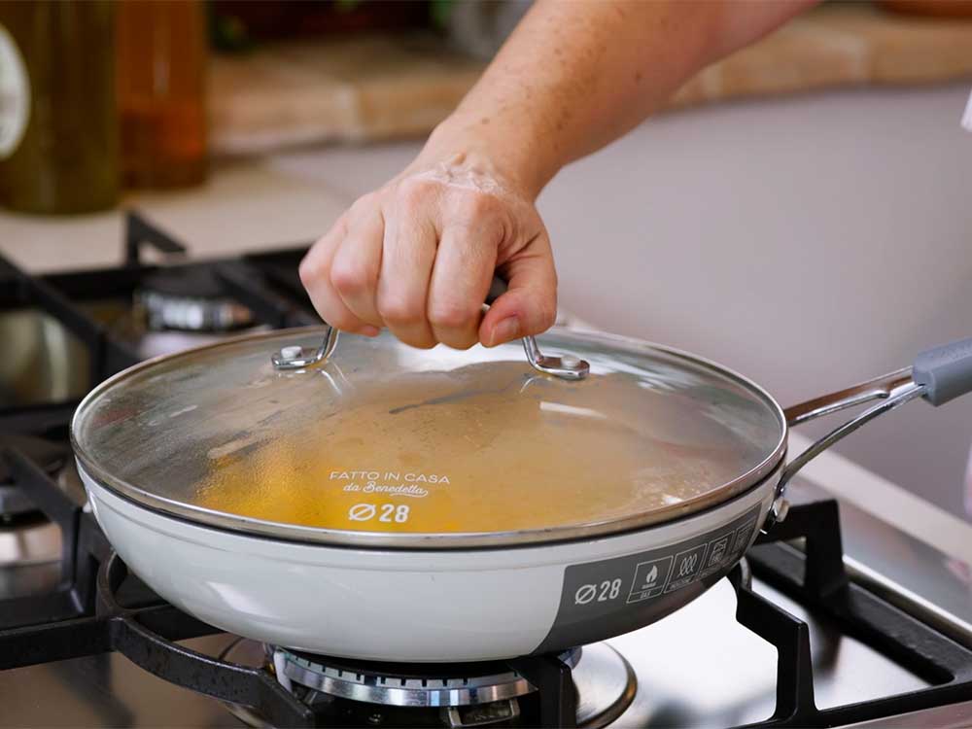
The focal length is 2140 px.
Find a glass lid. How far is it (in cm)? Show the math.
Position in the image: (427, 439)
Edge pixels: (72, 434), (781, 439)
Span in pixels = √((781 − 72)² + (439 − 434)²) = 709 px
Physical span ≈ 27.8 cm
Distance = focal length × physical span / span in pixels = 2140 × 27.8 / 709 = 83.9 cm
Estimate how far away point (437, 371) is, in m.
0.909
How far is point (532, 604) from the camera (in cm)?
78.0
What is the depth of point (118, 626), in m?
0.861
